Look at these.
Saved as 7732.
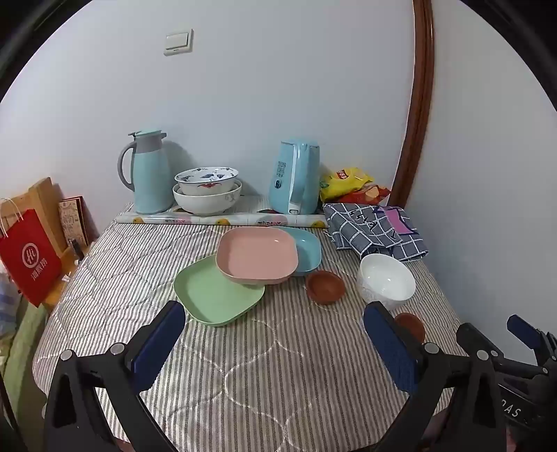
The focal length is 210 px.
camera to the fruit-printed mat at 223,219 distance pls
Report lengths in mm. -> 525 mm
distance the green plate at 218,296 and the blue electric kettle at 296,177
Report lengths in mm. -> 307 mm
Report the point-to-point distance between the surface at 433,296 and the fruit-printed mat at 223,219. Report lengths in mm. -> 552 mm
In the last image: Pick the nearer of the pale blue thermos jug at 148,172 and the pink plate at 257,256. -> the pink plate
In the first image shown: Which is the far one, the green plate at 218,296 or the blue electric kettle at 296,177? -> the blue electric kettle
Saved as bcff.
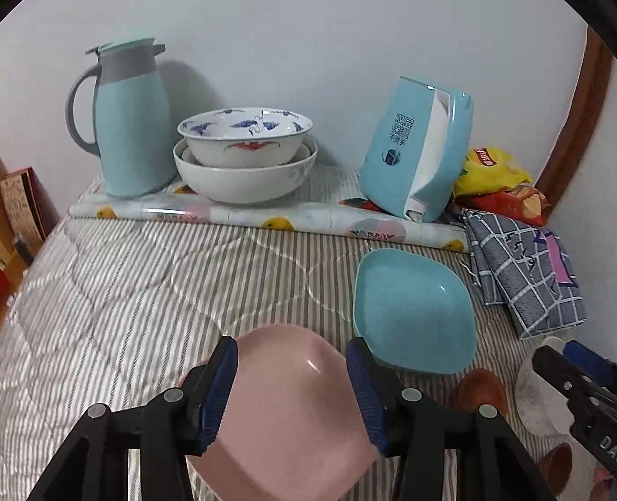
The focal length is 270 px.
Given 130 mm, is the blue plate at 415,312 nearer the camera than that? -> nope
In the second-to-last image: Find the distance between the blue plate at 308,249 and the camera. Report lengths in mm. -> 477 mm
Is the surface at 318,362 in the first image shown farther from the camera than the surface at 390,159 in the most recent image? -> nope
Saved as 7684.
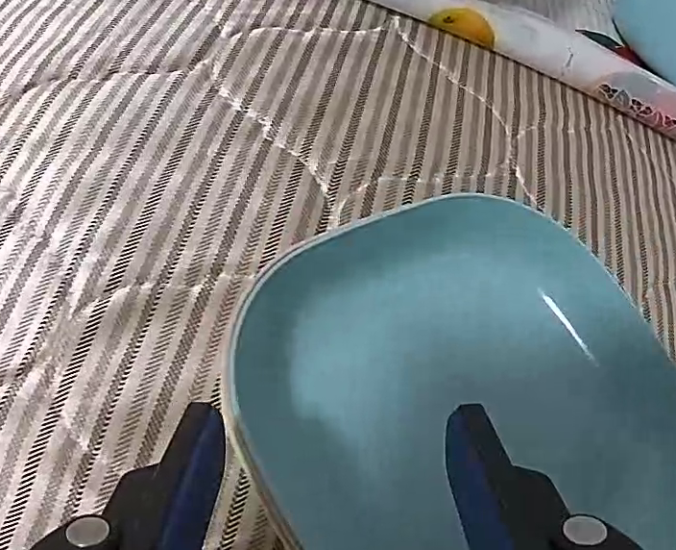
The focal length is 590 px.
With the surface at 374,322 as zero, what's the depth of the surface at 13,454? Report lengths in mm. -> -36 mm
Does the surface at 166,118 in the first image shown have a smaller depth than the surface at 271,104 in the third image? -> nope
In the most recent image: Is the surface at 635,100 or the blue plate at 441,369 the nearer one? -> the blue plate at 441,369
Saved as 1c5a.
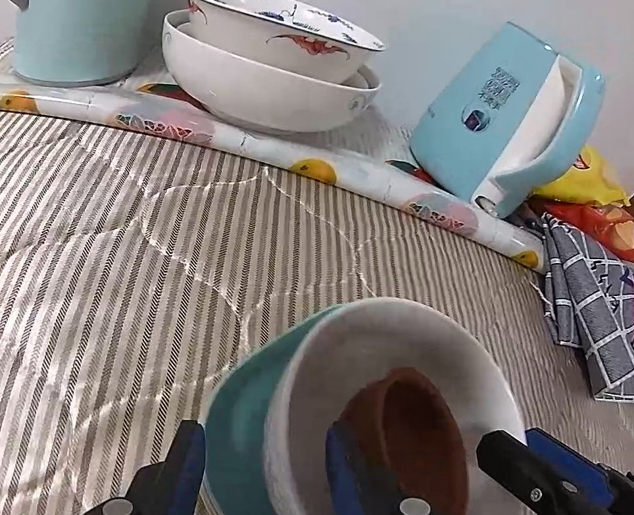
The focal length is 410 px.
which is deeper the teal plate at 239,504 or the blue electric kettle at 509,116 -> the blue electric kettle
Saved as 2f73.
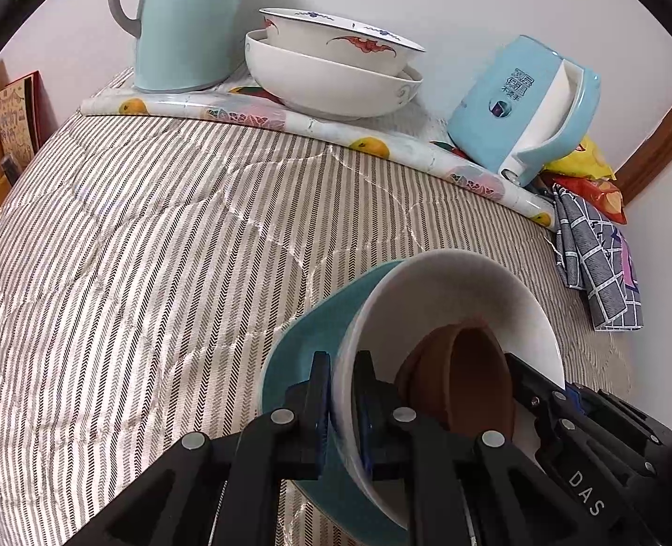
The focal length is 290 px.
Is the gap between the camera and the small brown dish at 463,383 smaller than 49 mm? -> nope
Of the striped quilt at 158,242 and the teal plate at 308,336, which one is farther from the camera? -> the striped quilt
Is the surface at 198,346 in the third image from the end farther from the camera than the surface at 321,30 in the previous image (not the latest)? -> nope
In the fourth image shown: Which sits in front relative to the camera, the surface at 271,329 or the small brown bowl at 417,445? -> the small brown bowl at 417,445
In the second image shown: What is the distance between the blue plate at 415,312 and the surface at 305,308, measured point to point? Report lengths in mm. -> 123 mm
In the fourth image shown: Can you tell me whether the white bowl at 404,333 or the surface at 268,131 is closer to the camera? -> the white bowl at 404,333
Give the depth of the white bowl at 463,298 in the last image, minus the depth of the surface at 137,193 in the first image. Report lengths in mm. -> -374 mm
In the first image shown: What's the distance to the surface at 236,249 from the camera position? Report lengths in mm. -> 415 mm
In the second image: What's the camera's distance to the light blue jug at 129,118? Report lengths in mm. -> 271 mm
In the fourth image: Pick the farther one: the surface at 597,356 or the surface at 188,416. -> the surface at 597,356
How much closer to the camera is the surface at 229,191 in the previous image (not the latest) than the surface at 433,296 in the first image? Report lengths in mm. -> 110 mm
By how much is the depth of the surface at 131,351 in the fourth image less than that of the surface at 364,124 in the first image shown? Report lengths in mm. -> 411 mm
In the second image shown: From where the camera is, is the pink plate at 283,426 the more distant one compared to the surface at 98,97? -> nope
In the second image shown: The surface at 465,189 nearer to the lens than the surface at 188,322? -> nope
